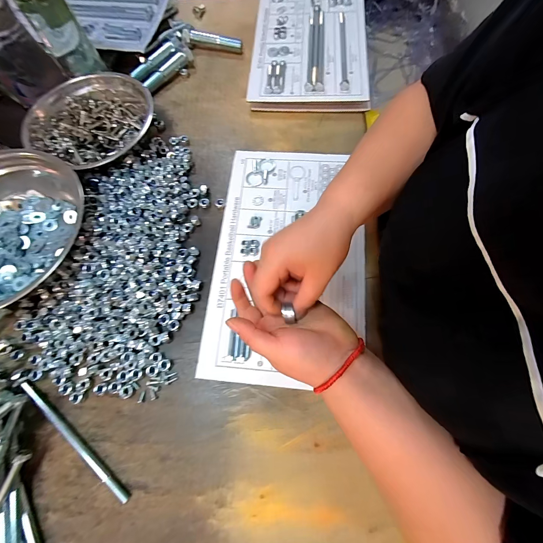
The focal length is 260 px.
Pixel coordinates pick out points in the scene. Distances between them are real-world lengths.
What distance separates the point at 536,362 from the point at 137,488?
41.6cm

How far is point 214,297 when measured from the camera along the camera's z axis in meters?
0.392

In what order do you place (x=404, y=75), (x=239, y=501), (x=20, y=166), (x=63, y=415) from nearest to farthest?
(x=239, y=501) < (x=63, y=415) < (x=20, y=166) < (x=404, y=75)

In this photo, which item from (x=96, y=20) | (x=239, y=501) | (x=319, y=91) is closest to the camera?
(x=239, y=501)

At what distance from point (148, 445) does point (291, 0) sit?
0.896 m

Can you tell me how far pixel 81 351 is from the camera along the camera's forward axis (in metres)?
0.369

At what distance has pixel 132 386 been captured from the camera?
1.168 ft

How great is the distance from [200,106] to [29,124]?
0.302 metres

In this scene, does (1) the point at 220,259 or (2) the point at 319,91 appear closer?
(1) the point at 220,259

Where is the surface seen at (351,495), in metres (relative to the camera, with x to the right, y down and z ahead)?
(0.093, 0.262, 0.309)

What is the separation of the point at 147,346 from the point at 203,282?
0.116 metres

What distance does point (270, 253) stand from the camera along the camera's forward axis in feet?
0.820

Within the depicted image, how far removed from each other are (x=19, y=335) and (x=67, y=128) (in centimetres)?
34.3

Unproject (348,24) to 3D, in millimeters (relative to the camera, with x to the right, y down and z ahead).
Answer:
(163, -521, 558)

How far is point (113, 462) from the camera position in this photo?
1.088 feet

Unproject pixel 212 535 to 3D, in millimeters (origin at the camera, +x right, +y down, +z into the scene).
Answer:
(-68, 303, 304)

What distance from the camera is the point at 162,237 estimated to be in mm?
408

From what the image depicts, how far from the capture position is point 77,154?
17.83 inches

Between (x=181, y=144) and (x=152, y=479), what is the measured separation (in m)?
0.519

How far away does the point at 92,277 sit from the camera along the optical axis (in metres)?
0.367

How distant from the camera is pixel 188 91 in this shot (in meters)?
0.547

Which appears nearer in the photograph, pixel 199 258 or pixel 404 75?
pixel 199 258

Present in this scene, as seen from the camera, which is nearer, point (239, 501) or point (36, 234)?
point (239, 501)
